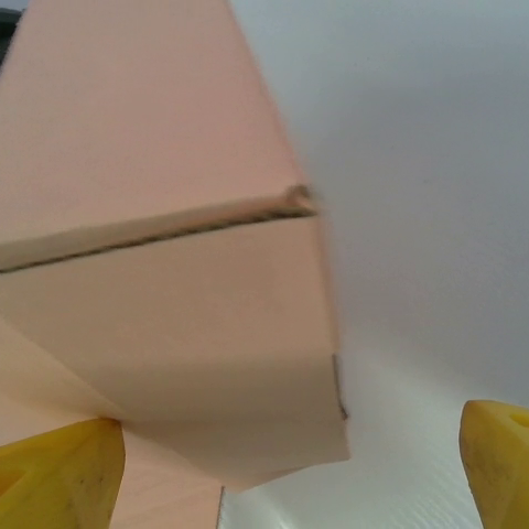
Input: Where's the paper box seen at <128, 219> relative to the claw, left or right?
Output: From what I can see, left.
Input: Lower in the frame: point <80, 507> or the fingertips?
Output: In the frame, point <80, 507> appears lower than the fingertips.
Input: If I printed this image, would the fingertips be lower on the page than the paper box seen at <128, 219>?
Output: Yes.
